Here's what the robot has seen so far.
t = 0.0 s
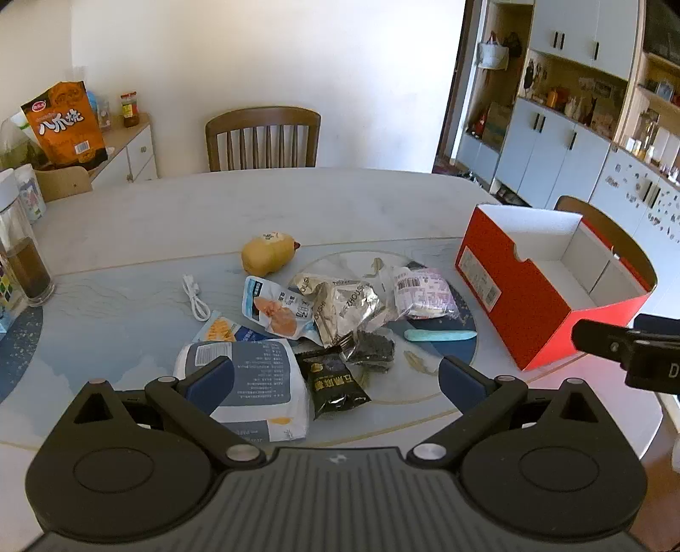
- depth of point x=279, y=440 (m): 0.23
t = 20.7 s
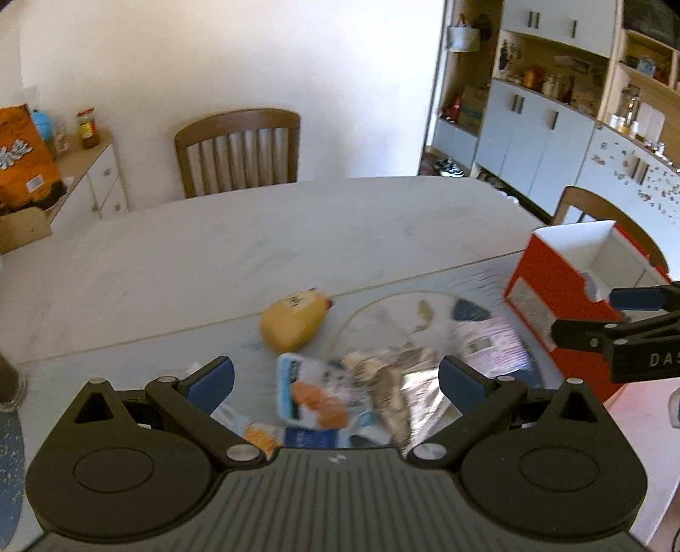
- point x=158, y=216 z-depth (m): 0.49
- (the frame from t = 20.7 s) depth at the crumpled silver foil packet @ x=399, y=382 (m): 0.25
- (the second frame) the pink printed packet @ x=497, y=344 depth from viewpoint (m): 0.28
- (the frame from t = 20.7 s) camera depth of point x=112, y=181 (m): 0.85
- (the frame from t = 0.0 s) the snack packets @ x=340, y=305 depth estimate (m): 0.34
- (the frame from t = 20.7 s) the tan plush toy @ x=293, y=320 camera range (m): 0.29
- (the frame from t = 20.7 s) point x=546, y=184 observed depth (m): 1.87
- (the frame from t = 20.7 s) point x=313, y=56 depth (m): 0.93
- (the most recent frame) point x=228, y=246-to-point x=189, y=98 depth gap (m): 0.45
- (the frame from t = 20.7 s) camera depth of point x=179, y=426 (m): 0.07
